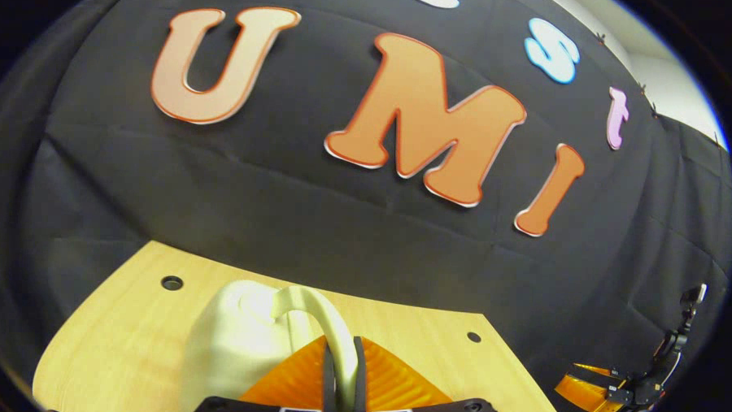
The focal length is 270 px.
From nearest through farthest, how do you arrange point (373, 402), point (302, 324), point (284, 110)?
point (373, 402), point (302, 324), point (284, 110)

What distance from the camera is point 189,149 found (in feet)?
1.527

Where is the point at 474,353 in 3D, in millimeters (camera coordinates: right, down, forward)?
(323, 468, 584)

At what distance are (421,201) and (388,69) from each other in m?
0.329

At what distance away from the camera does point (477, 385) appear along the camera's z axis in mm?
454

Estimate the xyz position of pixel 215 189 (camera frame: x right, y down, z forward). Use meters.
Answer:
(-0.335, -0.048, 0.515)

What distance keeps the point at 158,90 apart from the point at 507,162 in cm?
82.2

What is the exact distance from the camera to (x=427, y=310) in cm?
74.2

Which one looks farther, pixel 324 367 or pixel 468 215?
pixel 468 215

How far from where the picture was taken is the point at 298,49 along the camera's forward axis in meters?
0.406

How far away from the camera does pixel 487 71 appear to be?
0.461 m

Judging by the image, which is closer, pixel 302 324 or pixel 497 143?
pixel 302 324

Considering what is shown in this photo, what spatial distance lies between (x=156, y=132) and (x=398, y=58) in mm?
553

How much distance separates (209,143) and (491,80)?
0.631m

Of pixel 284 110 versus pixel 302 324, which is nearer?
pixel 302 324

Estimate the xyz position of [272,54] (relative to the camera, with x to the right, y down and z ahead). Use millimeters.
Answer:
(-170, -341, 402)

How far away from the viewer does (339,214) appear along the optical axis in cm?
57.0

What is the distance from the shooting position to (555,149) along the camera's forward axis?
54.8 cm

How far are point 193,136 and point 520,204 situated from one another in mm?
794

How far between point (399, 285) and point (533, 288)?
0.498m

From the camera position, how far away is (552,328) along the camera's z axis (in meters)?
0.800

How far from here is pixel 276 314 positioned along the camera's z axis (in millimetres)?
172

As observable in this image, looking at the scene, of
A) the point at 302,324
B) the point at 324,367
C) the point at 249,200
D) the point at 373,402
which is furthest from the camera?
the point at 249,200
